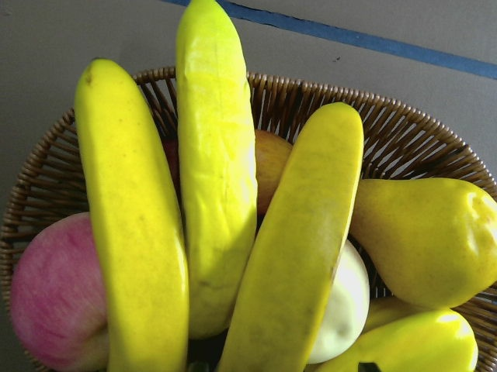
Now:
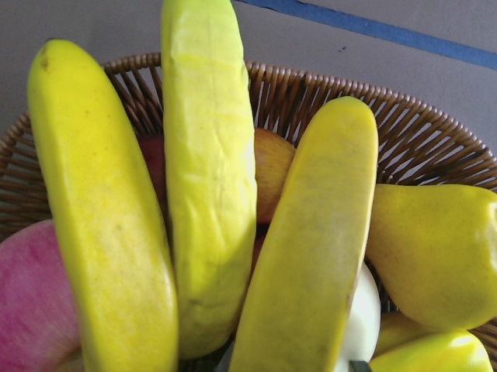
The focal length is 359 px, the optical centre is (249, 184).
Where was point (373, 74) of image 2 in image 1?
[365, 81]
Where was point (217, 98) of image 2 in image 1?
[224, 106]
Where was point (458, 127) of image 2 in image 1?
[440, 127]
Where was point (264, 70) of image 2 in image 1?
[265, 79]
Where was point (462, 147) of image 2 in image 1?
[445, 145]
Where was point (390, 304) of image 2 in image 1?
[385, 291]
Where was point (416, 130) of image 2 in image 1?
[403, 130]
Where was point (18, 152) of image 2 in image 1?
[51, 154]
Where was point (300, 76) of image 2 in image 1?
[298, 84]
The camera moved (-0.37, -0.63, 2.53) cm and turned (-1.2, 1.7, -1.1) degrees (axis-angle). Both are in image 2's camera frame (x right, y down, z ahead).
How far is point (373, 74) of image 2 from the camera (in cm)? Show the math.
Match in image 1: (365, 81)
Lens distortion: small
Corrected for the turn = (365, 81) rotated by (1.2, -1.7, 1.1) degrees = (356, 76)
Parallax in x = 356 − 373 = -17 px
Pixels from centre = 356 − 249 = 107 px
Depth = (focal length × move right − pixels from centre × move ahead) / parallax = (359 × (-0.37) − 107 × 2.53) / (-17) = (-132.83 − 270.71) / (-17) = -403.54 / (-17) = 23.7 cm
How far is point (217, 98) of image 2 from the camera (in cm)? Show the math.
Match in image 1: (224, 106)
Lens distortion: small
Corrected for the turn = (224, 106) rotated by (1.2, -1.7, 1.1) degrees = (215, 97)
Parallax in x = 215 − 217 = -2 px, too small to triangulate
Estimated depth ≈ 14.3 cm
